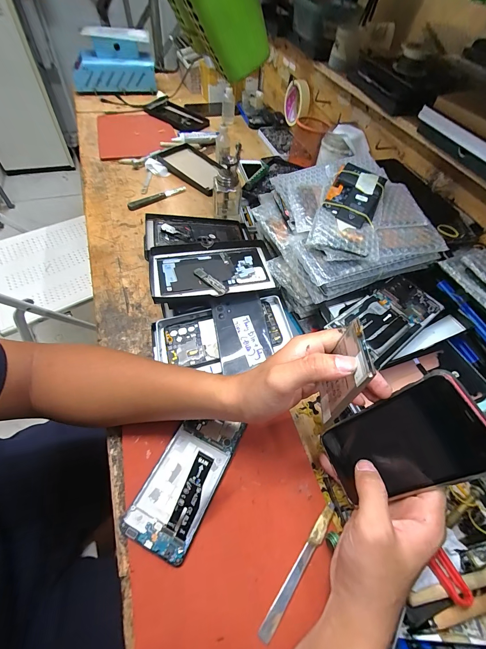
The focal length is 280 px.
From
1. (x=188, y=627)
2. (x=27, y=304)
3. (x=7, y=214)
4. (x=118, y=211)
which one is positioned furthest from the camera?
(x=7, y=214)

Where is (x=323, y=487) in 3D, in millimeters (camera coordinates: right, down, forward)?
(91, 184, 321)

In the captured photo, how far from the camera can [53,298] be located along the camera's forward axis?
762 mm

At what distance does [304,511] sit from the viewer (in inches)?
11.94

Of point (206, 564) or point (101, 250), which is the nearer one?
point (206, 564)

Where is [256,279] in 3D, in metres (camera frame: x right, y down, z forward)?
(0.020, -0.068, 0.430)

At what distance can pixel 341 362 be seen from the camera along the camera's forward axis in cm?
22.1

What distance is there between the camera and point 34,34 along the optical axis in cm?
143.1

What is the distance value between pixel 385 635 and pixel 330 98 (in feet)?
2.764

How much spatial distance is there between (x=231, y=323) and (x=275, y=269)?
0.103 m

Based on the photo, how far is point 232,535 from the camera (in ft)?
0.942

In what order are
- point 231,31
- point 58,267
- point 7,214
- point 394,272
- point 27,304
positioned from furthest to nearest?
point 7,214 > point 58,267 > point 27,304 > point 394,272 > point 231,31

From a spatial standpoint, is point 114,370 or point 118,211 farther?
point 118,211

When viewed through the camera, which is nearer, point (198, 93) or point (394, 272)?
point (394, 272)

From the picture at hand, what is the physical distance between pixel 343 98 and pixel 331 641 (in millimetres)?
809

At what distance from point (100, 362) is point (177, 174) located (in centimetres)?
52.1

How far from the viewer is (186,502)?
0.272 m

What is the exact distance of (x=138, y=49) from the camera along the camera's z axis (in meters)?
0.814

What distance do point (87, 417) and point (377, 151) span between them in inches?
24.77

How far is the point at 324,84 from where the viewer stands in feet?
2.122

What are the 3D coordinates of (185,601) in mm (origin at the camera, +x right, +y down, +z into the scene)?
(-52, 248, 254)

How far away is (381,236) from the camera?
36.5 centimetres

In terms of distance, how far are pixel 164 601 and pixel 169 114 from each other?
104.2 centimetres
